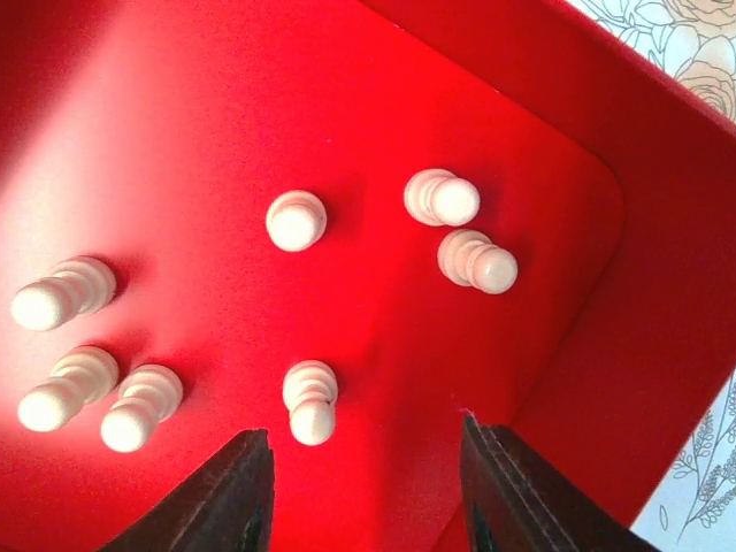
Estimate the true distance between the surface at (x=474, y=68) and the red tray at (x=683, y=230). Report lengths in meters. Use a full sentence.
Measured in 3D, the distance from the surface at (x=474, y=68) to the red tray at (x=683, y=230) is 0.07 m.
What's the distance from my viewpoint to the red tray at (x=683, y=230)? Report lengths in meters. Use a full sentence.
The camera is separated from the red tray at (x=683, y=230) by 0.12 m.
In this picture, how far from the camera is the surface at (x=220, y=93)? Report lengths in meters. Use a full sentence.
In this image, the depth of the surface at (x=220, y=93) is roughly 0.13 m.
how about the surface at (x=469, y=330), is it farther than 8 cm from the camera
yes
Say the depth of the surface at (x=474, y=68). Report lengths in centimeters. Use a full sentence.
Measured from the camera, the surface at (x=474, y=68) is 13 cm away.
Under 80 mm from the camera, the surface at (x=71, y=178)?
no
